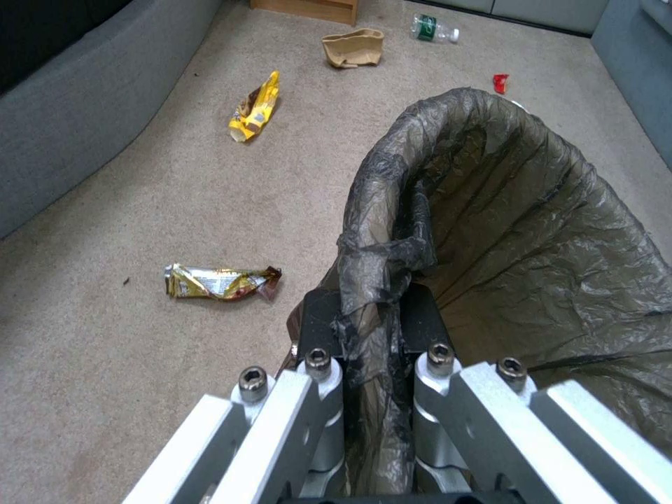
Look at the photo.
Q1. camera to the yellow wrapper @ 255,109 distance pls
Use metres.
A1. About 0.83 m

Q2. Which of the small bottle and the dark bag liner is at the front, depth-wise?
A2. The dark bag liner

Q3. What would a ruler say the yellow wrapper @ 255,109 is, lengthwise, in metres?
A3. About 0.16 m

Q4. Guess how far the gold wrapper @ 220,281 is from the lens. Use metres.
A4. About 0.56 m

